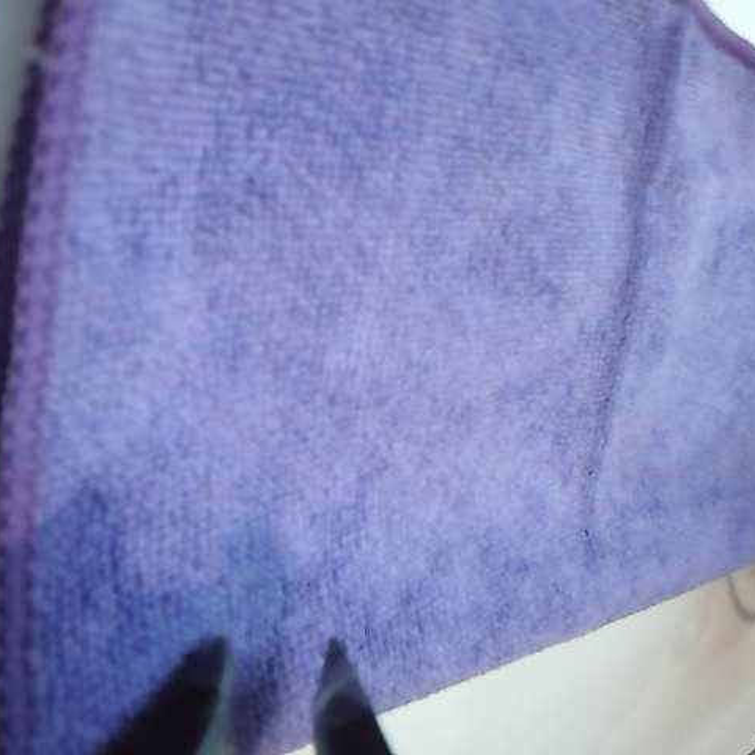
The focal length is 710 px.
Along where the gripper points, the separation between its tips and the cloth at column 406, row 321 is 5.9 centimetres.
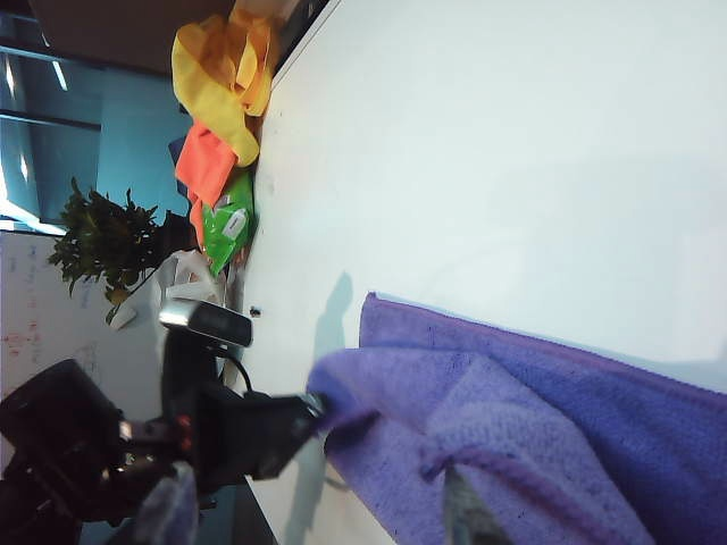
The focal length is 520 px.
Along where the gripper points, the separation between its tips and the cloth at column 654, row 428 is 5.0 centimetres.
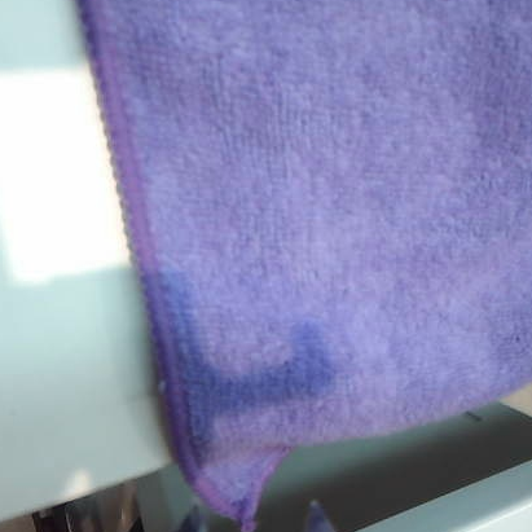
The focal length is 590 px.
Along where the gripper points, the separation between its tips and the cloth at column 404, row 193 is 9.3 centimetres.
